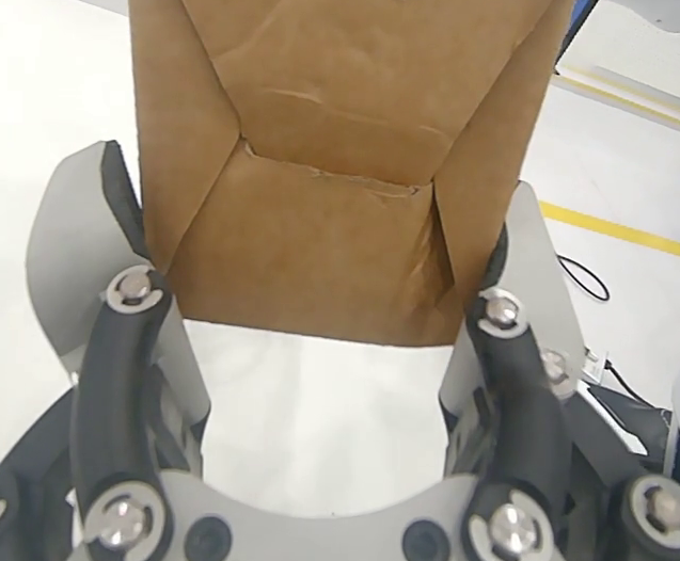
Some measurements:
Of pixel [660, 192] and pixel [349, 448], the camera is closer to pixel [349, 448].
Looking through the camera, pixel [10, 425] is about 271 mm away.
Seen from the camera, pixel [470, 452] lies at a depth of 90 mm.
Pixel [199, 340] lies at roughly 349 mm from the camera.
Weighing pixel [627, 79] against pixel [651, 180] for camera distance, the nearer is pixel [651, 180].
